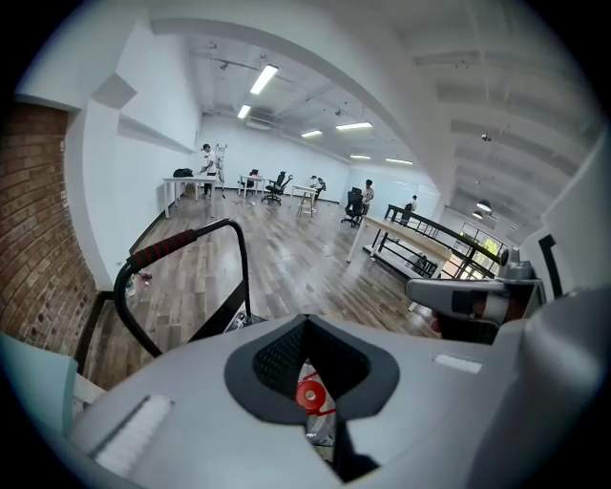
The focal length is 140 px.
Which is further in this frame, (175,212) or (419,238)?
(175,212)

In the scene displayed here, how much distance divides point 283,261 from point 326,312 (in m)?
0.848

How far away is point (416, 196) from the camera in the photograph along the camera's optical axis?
496.1 cm

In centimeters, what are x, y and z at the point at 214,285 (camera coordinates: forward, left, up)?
(116.3, 82.7, -37.5)

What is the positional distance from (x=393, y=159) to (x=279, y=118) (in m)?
4.943

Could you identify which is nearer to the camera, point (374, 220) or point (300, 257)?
point (374, 220)

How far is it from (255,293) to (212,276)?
47.7cm

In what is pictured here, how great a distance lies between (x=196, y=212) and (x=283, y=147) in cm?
469.6

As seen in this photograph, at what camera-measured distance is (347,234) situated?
342.8 cm

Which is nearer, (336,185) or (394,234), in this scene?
(394,234)

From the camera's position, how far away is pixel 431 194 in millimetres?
4551

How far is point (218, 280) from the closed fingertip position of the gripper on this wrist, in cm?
142.8

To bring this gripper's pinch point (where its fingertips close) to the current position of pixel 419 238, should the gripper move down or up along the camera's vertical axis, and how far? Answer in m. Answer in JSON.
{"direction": "up", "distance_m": 0.127}

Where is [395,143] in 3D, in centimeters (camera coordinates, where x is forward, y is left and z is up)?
(444.0, -356.4, 395.7)

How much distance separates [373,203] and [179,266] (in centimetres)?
714.9

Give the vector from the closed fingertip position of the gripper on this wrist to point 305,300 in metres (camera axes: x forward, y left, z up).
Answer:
(1.179, 0.009, -0.472)

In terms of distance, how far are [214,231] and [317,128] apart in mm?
5857

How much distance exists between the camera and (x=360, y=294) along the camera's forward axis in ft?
4.980

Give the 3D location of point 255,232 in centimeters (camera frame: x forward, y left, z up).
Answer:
(235.4, 83.9, 19.5)

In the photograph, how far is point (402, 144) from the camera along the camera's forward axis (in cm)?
428.9

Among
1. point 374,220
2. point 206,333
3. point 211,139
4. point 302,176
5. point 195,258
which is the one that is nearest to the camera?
point 206,333

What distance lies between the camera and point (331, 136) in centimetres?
545.3

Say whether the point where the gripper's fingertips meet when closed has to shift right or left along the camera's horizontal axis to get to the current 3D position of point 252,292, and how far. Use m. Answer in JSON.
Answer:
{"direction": "left", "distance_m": 0.481}

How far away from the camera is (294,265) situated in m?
1.750

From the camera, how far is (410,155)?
453.4cm

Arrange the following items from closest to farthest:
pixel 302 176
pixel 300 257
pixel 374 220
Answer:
pixel 374 220
pixel 300 257
pixel 302 176

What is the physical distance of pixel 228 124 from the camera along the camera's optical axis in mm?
4223
